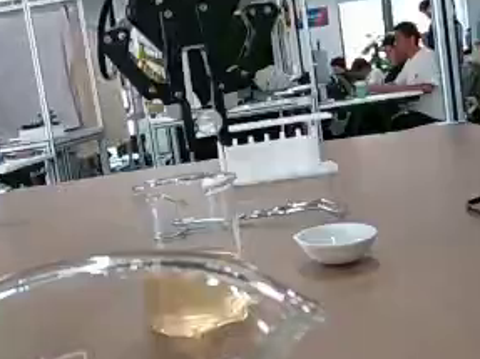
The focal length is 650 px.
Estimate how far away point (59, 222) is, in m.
1.002
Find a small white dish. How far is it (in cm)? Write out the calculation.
Location: (333, 242)
Endpoints: (296, 243), (372, 243)
Apparent size = 372 − 296 = 76 px
Physical size ≈ 6.1 cm
Distance = focal length × physical size ÷ apparent size = 650 × 6.1 ÷ 76 = 52.2 cm
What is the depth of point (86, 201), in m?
1.198
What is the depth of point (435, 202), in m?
0.719
